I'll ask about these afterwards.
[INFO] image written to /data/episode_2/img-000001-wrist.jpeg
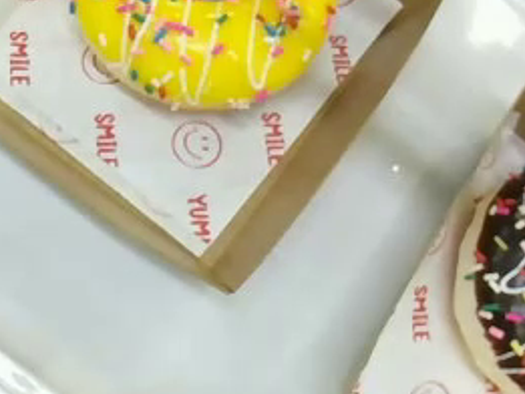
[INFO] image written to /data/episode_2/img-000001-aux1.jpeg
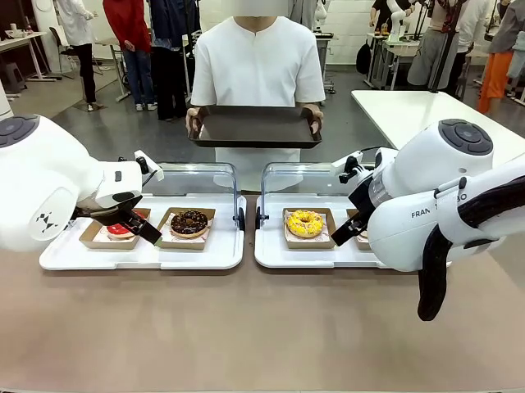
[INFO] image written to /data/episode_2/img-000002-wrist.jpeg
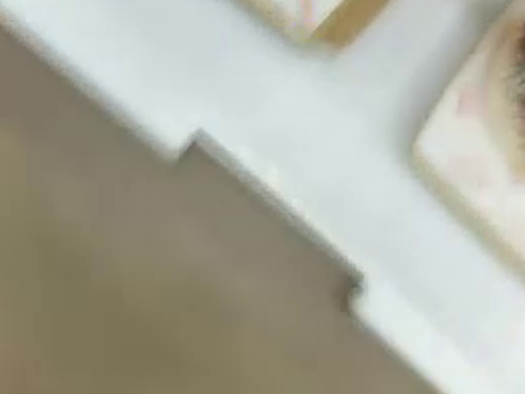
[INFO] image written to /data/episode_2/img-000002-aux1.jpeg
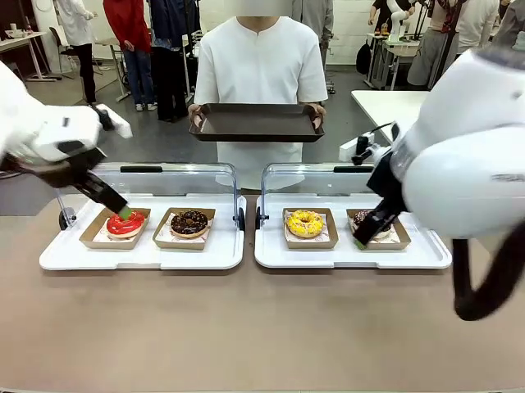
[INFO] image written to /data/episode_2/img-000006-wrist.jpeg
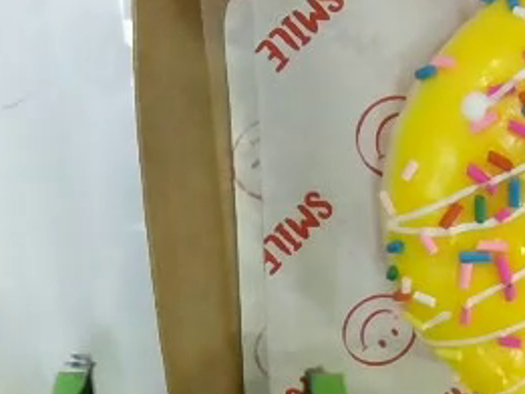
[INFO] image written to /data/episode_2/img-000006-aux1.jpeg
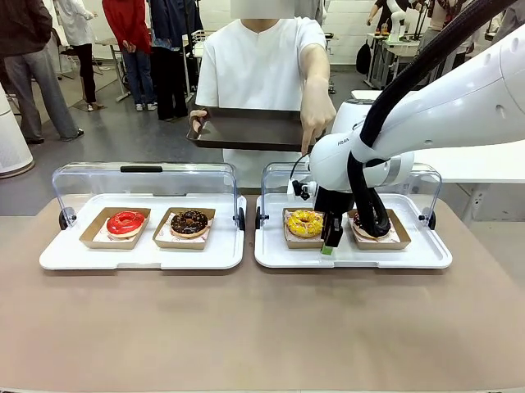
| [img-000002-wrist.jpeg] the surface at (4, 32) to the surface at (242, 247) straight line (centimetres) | 14.5 |
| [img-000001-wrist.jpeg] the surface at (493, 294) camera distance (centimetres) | 24.0 |
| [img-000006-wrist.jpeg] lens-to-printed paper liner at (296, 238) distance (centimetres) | 16.7 |
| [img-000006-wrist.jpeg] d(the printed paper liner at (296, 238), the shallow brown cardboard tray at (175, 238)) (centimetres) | 3.6 |
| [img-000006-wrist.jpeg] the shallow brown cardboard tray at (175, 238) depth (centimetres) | 14.1 |
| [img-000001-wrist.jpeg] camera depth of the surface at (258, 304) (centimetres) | 25.9 |
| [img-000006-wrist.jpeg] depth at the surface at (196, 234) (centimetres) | 15.0 |
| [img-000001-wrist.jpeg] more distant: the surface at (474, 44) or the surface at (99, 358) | surface at (474, 44) |
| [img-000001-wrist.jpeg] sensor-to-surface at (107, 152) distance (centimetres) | 25.7 |
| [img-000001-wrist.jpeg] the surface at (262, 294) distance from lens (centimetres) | 26.1 |
